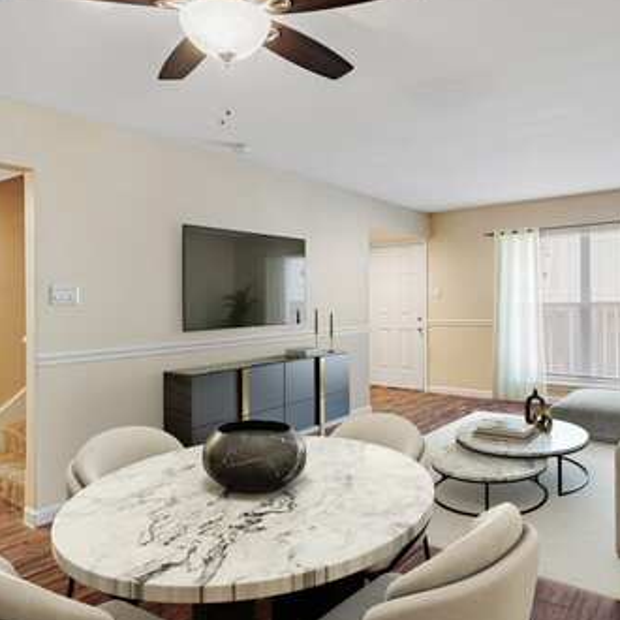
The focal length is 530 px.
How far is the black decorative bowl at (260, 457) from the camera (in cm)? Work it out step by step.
Opposite edges: (201, 456), (306, 456)
True span: about 30.3 cm
Span in the image = 306 - 201 = 105 px
Depth = focal length * true span / span in the image = 530 * 30.3 / 105 = 152.9 cm
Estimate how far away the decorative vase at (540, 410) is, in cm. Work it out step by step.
Opposite edges: (534, 388), (542, 432)
True span: about 29.5 cm
Span in the image = sqrt((542 - 534)^2 + (432 - 388)^2) = 45 px
Depth = focal length * true span / span in the image = 530 * 29.5 / 45 = 347.4 cm
